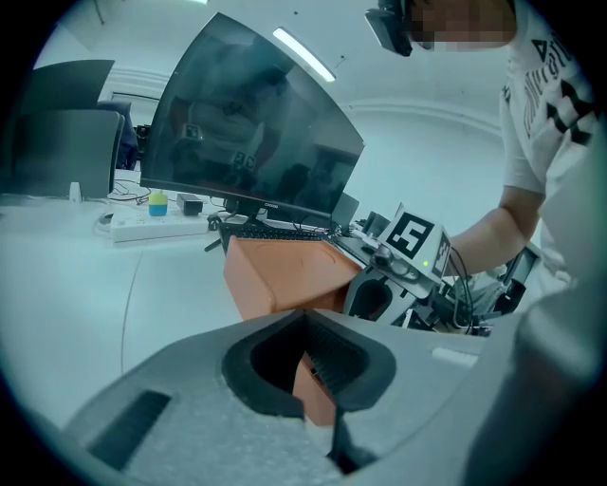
| 3D distance between the point at 202,243 and the large dark monitor located at 247,141 | 25 centimeters |
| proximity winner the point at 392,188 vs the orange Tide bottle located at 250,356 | orange Tide bottle not found |
